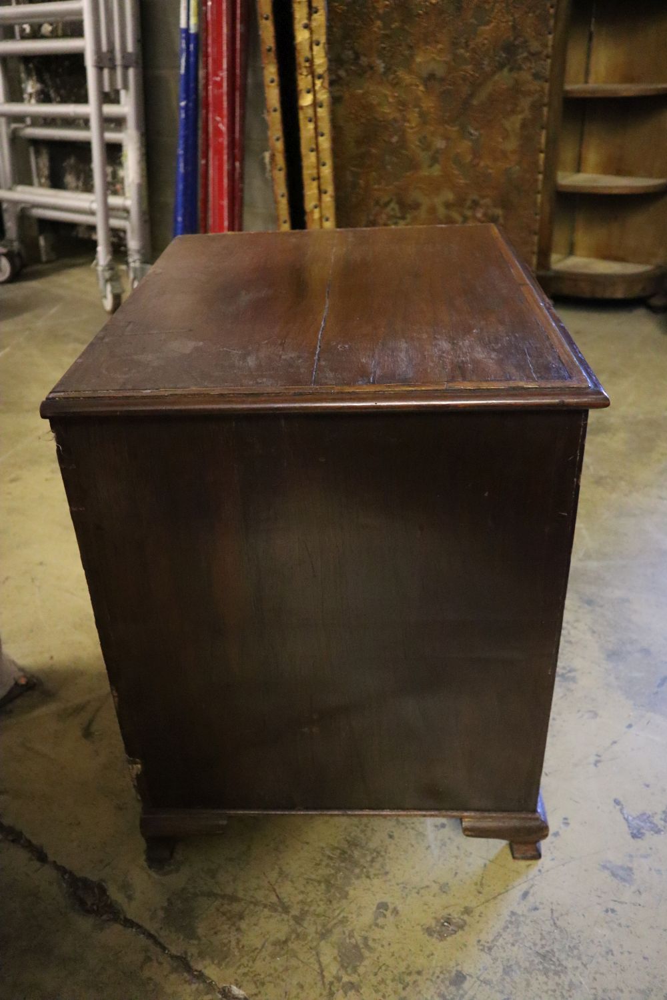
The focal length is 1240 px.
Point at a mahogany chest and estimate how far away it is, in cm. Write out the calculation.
Position in the image: (332, 525)
Edge pixels: (322, 230), (337, 810)
Size in pixels = √((337 - 322)² + (810 - 230)²) = 580 px
Real size ≈ 63.0 cm
Distance from the camera = focal length × real size / size in pixels = 1240 × 63.0 / 580 = 134.7 cm
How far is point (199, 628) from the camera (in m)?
1.36
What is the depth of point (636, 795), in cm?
156.8
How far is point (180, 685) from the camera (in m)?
1.40
